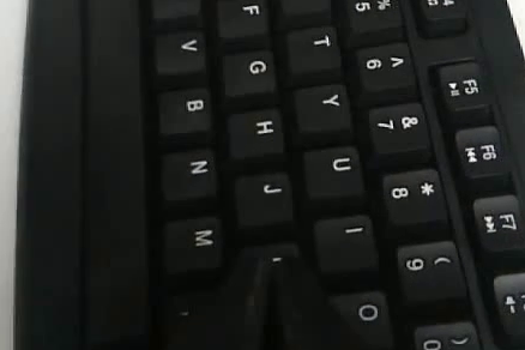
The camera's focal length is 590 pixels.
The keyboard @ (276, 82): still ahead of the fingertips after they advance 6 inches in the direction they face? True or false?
False.
